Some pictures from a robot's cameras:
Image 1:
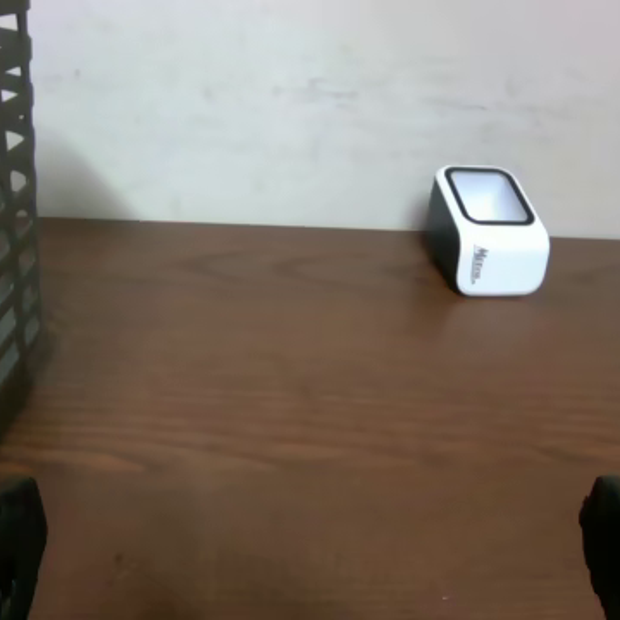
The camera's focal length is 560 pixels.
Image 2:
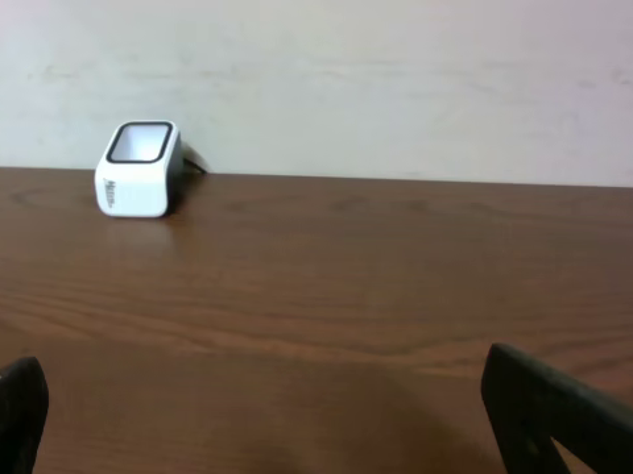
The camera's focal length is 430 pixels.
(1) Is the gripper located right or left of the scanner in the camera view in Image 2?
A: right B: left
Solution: A
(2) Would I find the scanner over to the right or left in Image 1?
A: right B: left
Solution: A
